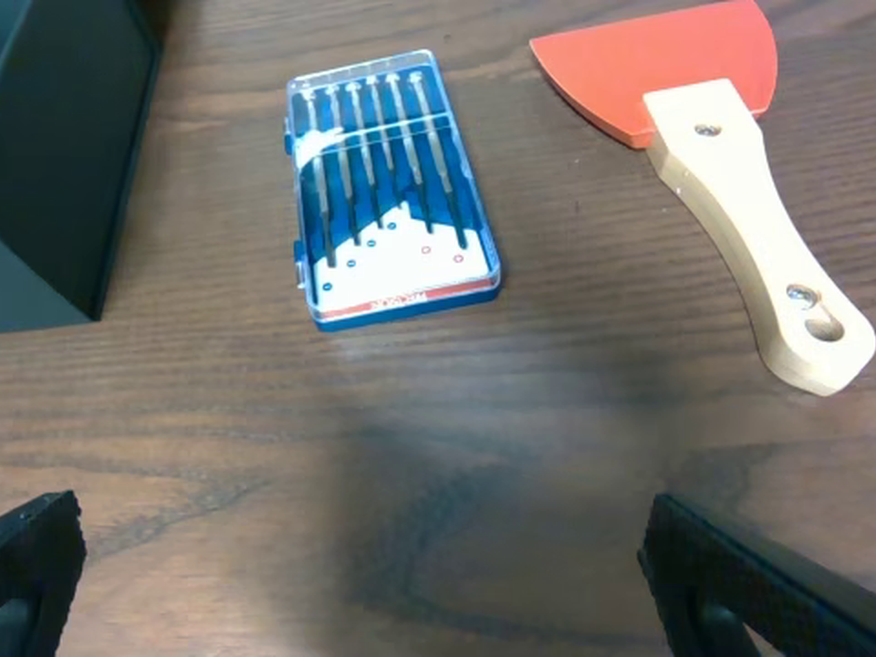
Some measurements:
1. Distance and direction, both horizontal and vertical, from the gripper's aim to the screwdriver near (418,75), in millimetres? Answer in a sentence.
Aligning the claw with the screwdriver near (418,75) in the end effector's frame takes 27 millimeters right and 63 millimeters up.
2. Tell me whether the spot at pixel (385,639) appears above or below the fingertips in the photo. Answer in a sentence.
The spot at pixel (385,639) appears below the fingertips in the photo.
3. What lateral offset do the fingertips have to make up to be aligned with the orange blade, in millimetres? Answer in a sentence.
The left/right gap between the gripper fingers and the orange blade measures 111 millimeters right.
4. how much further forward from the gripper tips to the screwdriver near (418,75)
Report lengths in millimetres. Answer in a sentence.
Looking down the gripper's axis, the fingertips are behind the screwdriver near (418,75) by 225 millimeters.
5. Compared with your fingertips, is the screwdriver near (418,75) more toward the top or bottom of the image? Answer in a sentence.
The screwdriver near (418,75) is nearer the top of the image than the fingertips.
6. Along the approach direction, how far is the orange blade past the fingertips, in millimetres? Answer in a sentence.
Along where the gripper points, the separation between its tips and the orange blade is 204 millimeters.
